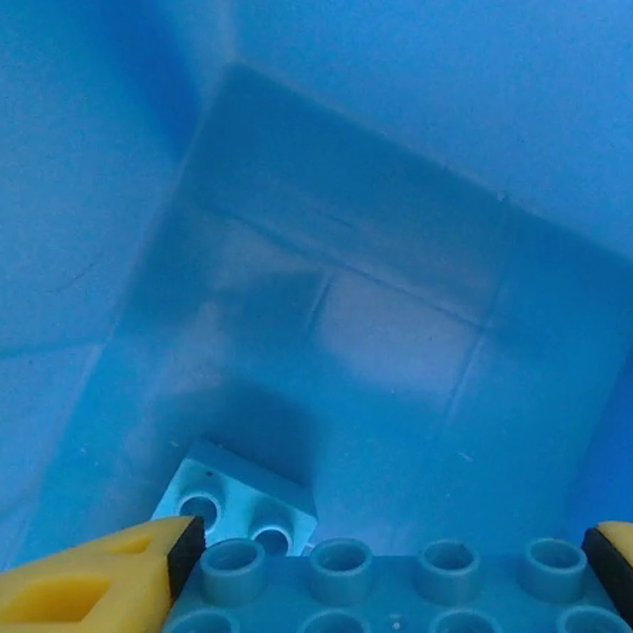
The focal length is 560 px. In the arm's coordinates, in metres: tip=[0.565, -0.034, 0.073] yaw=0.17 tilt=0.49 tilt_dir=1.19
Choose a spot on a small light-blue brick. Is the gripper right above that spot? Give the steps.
Small light-blue brick: at (244, 503)
Where the gripper would land: (397, 551)
Offset right in the image ~ -0.026 m
Offset up in the image ~ -0.002 m
Image right, in the arm's axes = (cos(yaw), sin(yaw)) = (cos(0.17), sin(0.17)) = (0.986, 0.169)
Image up, in the arm's axes = (-sin(yaw), cos(yaw)) = (-0.169, 0.986)
Move = offset right * image right + offset up * image up = -0.026 * (0.986, 0.169) + (-0.002) * (-0.169, 0.986) = (-0.025, -0.006) m
Goal = tip + move = (0.565, -0.034) + (-0.025, -0.006) = (0.540, -0.040) m
Distance to move = sqrt((-0.025)**2 + (-0.006)**2) = 0.026 m
Lined up (within 0.02 m)? 0.026 >= 0.02, so no
